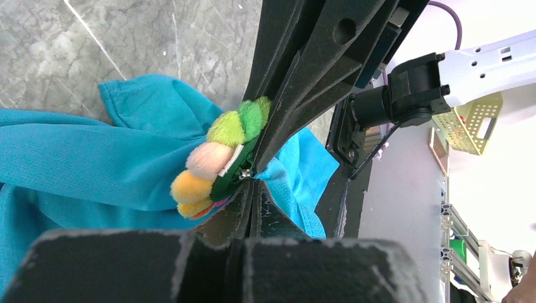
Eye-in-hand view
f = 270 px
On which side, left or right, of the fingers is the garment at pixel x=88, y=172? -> Left.
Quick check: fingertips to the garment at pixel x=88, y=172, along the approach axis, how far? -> 1.3 cm.
